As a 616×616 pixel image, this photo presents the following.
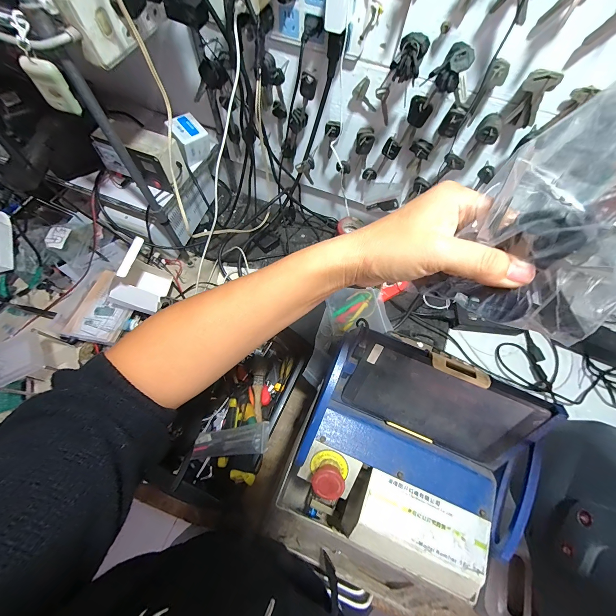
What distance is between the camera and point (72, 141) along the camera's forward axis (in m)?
0.558

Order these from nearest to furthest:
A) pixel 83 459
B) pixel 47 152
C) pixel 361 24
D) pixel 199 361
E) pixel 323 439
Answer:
pixel 83 459
pixel 199 361
pixel 323 439
pixel 361 24
pixel 47 152

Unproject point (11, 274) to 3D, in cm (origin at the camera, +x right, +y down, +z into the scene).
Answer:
(-71.4, -8.0, 67.3)

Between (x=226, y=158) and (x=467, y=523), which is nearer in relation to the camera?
(x=467, y=523)

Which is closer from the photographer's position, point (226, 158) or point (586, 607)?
point (586, 607)

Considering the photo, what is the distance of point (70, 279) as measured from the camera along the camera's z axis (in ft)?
2.262

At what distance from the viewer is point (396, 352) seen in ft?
1.042

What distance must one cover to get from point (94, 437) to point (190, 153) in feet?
2.005

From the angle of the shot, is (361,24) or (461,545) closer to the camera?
(461,545)

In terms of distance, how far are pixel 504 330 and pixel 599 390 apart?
22.9 cm

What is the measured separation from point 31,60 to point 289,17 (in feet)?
1.112

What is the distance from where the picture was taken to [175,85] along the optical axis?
2.019ft

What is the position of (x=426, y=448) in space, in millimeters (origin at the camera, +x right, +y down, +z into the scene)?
(156, 183, 365)

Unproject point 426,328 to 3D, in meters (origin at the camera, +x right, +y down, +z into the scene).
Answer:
(0.294, 0.050, 0.691)

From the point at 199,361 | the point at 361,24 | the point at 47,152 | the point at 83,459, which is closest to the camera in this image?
the point at 83,459

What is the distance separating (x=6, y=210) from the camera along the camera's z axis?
66.5cm

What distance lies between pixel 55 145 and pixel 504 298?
0.739 m

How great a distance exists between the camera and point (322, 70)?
475 millimetres

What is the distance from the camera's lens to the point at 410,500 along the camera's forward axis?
33.9cm

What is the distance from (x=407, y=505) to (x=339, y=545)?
16.1 cm

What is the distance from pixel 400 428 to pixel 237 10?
60.6 cm

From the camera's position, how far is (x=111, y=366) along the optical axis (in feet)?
0.672

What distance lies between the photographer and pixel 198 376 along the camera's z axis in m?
0.219
